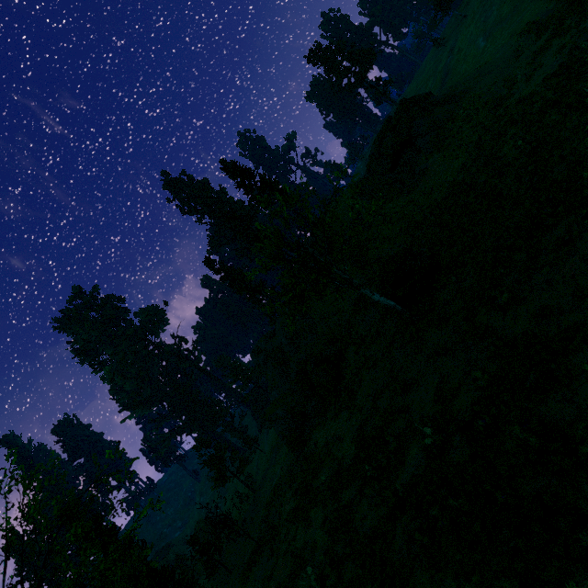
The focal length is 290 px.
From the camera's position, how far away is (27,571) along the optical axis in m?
67.8

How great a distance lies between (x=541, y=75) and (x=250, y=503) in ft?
217

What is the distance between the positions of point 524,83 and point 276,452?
155ft

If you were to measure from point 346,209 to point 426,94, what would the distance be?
1347cm

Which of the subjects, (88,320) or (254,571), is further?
(88,320)

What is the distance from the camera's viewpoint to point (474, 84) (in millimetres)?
26672

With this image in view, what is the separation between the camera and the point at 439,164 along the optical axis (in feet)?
78.2

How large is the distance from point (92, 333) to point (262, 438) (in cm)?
5000

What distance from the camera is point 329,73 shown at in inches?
2093

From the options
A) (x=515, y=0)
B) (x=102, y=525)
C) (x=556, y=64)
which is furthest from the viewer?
(x=102, y=525)

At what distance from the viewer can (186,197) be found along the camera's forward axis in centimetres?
6519

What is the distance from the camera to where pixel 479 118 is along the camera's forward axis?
22.6 metres

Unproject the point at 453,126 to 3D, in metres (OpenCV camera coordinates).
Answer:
(13.37, -14.06, 24.66)

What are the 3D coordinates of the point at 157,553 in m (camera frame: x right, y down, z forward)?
(-36.02, 68.53, 77.62)

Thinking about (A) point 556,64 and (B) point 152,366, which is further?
(B) point 152,366

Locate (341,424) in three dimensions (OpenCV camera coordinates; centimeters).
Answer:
(332, 918, 2061)

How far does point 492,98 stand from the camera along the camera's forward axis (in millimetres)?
22250

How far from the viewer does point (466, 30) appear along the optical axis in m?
46.7

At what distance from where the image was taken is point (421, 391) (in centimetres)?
1198

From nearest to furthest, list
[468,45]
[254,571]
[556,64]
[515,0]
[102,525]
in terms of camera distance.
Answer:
[556,64] → [254,571] → [515,0] → [102,525] → [468,45]

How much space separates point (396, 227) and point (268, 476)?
3545 cm

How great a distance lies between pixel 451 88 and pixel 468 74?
251 centimetres

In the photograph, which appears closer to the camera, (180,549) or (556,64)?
(556,64)
